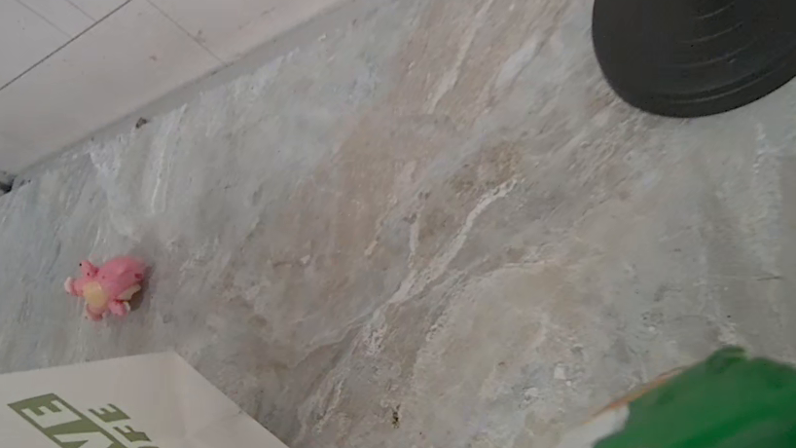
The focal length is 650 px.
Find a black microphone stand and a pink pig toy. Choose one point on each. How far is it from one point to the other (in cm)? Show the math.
Black microphone stand: pixel (726, 23), depth ≈ 28.7 cm
Pink pig toy: pixel (109, 286), depth ≈ 50.3 cm
Offset in the image plane ≈ 38.9 cm
Depth offset = 50.3 − 28.7 = 21.6 cm
Distance = √(offset in the image plane² + depth offset²) = √(38.9² + 21.6²) = 44.5 cm
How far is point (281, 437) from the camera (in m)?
0.392
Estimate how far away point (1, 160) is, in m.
0.740
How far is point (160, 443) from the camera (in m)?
0.297
